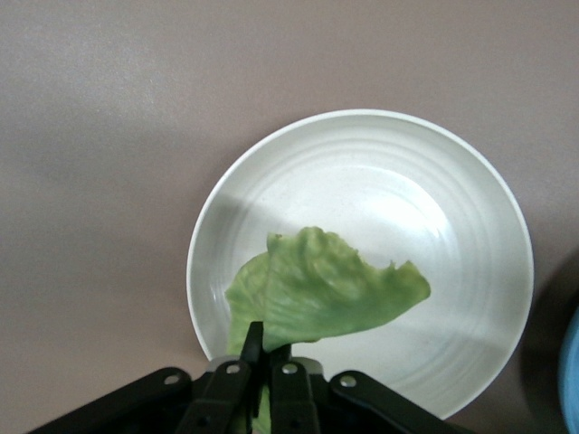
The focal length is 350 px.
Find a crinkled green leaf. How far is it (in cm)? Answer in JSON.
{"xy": [326, 293], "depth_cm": 13.9}
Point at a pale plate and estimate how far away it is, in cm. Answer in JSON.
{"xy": [452, 208], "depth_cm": 20.9}
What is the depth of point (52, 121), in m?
0.22
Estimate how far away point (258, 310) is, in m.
0.16
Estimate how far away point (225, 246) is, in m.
0.21
